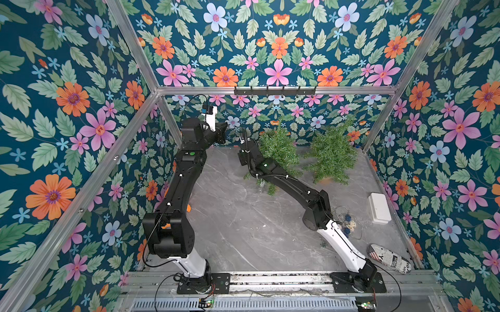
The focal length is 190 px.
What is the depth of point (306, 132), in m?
1.180
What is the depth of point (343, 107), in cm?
104.8
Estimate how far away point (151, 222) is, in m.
0.438
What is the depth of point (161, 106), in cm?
100.6
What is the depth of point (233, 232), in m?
0.889
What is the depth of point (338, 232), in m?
0.663
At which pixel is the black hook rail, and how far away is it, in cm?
(237, 92), 93.3 cm
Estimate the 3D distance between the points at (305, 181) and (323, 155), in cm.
25.4
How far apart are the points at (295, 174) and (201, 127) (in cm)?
49.6
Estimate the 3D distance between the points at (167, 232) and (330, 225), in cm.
50.7
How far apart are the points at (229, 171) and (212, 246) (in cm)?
41.7
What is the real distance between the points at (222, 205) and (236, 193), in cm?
9.5
